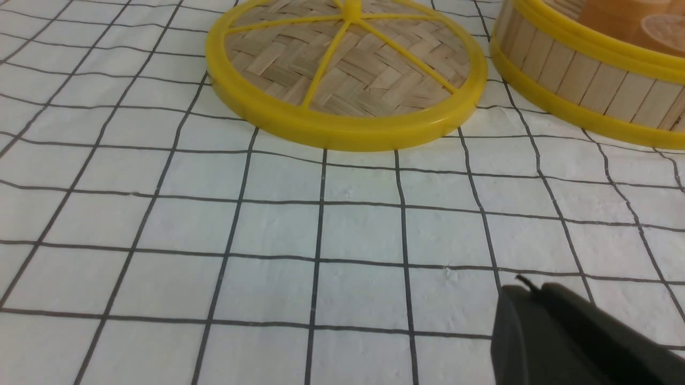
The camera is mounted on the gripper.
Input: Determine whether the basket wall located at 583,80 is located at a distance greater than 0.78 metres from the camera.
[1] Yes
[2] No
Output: [2]
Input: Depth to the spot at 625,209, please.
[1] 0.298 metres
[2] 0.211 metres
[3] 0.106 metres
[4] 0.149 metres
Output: [1]
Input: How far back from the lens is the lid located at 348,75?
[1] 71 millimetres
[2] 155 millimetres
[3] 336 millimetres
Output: [3]
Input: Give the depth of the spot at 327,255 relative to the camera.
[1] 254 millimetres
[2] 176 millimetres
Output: [1]
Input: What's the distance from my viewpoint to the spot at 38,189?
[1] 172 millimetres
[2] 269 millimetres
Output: [2]
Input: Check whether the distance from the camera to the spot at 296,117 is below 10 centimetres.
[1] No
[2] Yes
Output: [1]
